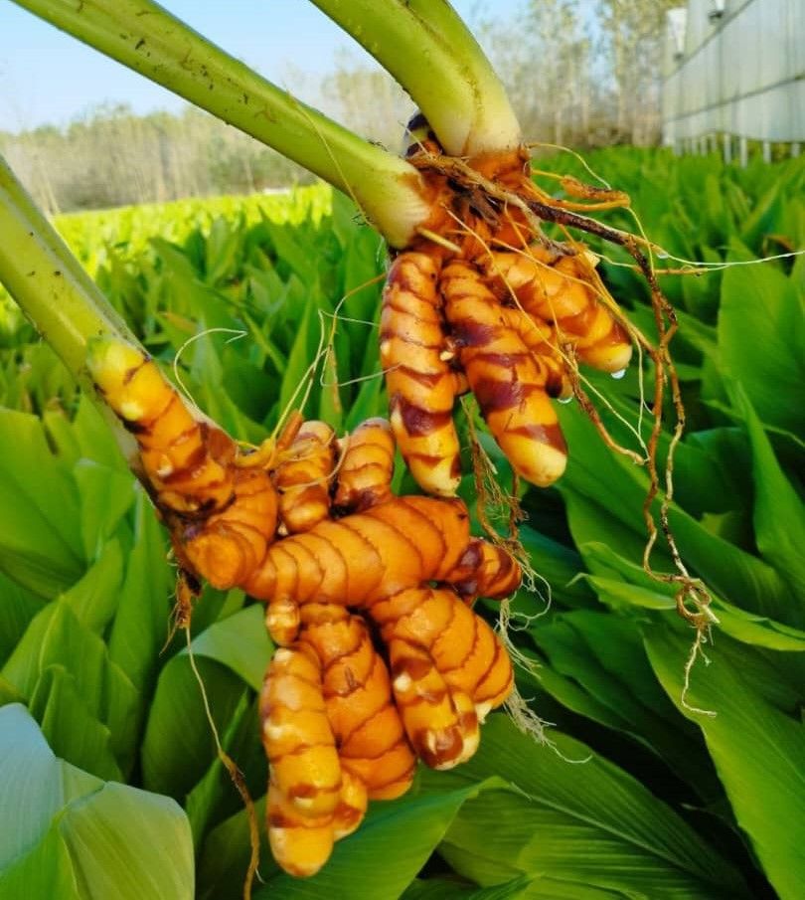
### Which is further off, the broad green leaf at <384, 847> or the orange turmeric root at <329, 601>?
the broad green leaf

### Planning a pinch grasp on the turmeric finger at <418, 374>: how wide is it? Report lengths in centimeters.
2.2 centimeters

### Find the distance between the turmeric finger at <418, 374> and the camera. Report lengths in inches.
21.3 inches

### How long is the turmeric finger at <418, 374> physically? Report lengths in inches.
3.3 inches

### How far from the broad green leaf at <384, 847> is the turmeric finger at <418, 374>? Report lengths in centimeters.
22.1 centimeters

